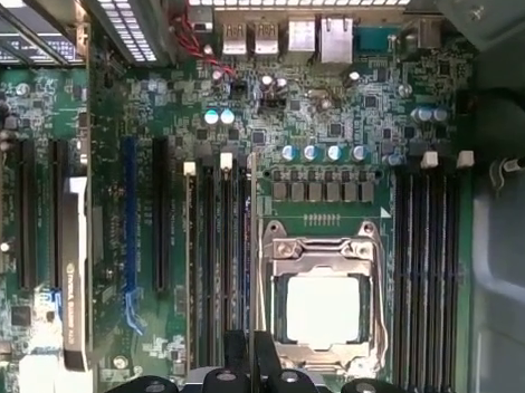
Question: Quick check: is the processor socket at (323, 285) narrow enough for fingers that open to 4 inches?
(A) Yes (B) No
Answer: A

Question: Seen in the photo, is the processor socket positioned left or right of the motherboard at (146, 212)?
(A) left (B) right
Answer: B

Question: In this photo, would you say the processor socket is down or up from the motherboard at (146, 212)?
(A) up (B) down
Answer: B

